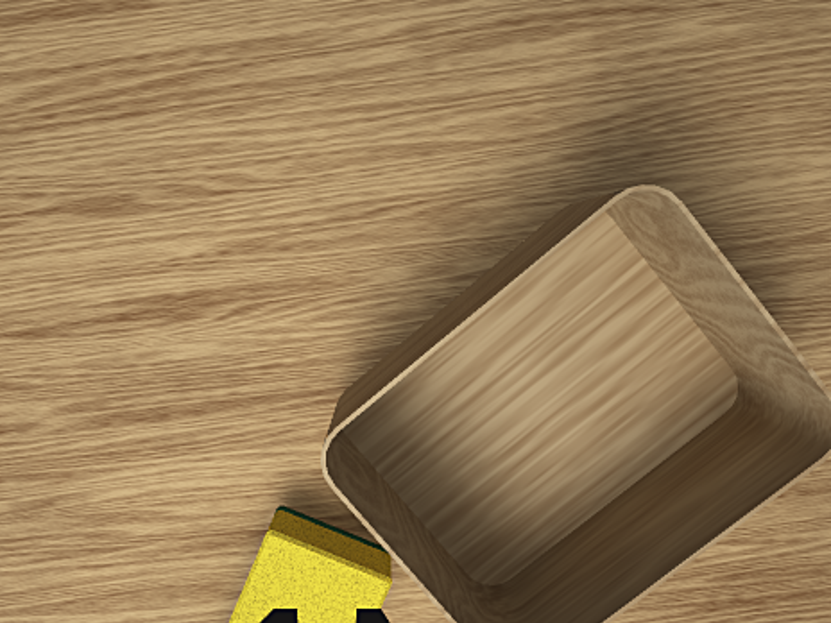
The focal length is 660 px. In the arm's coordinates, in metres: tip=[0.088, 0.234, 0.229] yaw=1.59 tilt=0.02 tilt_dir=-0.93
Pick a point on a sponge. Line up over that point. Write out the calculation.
Sponge: pixel (319, 589)
Spot straight below the gripper: (364, 381)
Error right in the image ≈ -0.024 m
Error up in the image ≈ -0.109 m
Image right, in the arm's axes = (cos(yaw), sin(yaw)) = (cos(1.59), sin(1.59)) = (-0.019, 1.000)
Image up, in the arm's axes = (-sin(yaw), cos(yaw)) = (-1.000, -0.019)
Move = error right × image right + error up × image up = -0.024 × (-0.019, 1.000) + (-0.109) × (-1.000, -0.019) = (0.109, -0.022) m
Target = tip + move = (0.088, 0.234) + (0.109, -0.022) = (0.197, 0.212) m
Length of the move = √(0.109² + (-0.022)²) = 0.111 m
Lined up before the move (within 0.02 m)? 0.111 ≥ 0.02, so no
